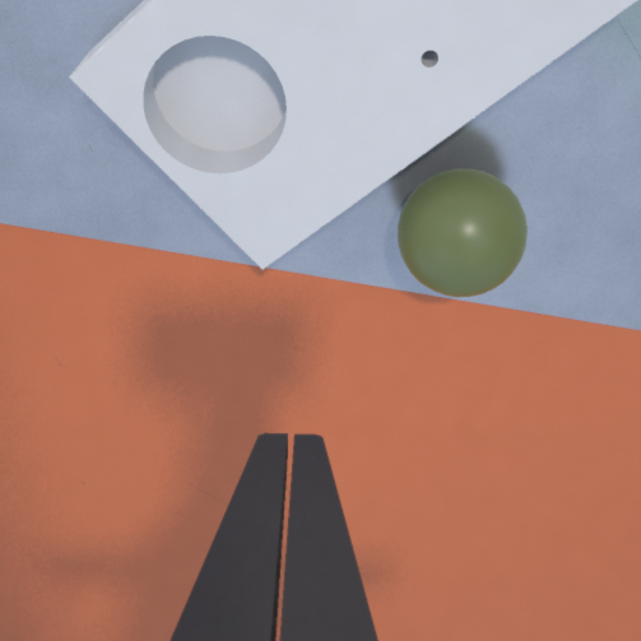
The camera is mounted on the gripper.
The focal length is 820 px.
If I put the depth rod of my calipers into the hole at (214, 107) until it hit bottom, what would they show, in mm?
16 millimetres
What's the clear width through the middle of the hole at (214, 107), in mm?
41 millimetres
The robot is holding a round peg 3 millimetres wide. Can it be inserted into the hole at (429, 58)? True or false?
True
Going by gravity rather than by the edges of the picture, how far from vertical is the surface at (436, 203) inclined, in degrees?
25 degrees
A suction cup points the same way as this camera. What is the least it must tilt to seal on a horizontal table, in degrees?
35 degrees
